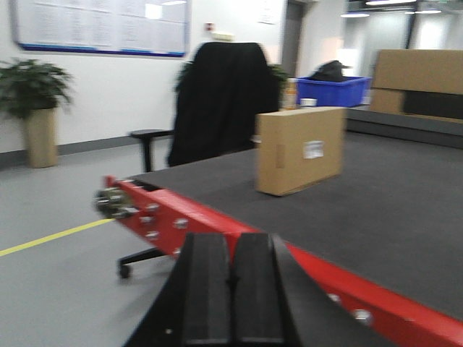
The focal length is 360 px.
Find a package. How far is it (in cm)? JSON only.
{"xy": [301, 150], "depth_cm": 68.1}
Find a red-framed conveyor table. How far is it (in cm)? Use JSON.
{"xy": [217, 220], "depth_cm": 55.1}
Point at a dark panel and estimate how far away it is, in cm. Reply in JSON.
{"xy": [443, 105], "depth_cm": 136.1}
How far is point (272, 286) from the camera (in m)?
0.092
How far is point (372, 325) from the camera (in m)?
0.374
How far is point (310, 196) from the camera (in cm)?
67.9
